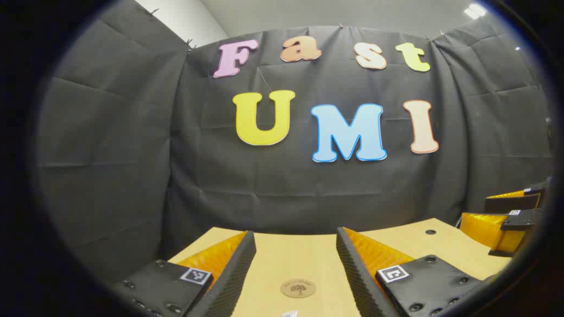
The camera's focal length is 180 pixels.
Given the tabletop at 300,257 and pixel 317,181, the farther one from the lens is pixel 317,181.
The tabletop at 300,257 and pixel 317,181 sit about 48.8 centimeters from each other.
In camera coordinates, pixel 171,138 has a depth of 107.5 centimeters.
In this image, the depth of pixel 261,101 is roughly 105.4 centimeters.
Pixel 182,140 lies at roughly 106.2 centimeters from the camera.
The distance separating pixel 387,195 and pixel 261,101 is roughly 102.4 centimeters.
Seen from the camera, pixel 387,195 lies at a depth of 87.3 centimeters.
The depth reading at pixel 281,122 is 101.3 centimeters.
